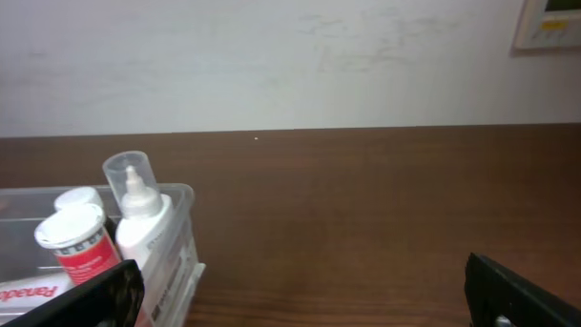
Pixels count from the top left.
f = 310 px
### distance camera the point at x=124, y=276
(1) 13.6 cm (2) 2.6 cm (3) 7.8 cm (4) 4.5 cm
(3) 7.8 cm

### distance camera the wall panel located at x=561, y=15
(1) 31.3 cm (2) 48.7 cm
(2) 48.7 cm

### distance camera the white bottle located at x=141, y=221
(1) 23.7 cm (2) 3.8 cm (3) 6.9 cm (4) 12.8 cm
(1) 23.7 cm

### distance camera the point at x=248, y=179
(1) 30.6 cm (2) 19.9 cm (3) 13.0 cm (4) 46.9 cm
(4) 46.9 cm

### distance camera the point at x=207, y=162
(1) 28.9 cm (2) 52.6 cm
(2) 52.6 cm

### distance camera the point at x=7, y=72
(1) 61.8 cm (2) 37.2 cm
(1) 61.8 cm

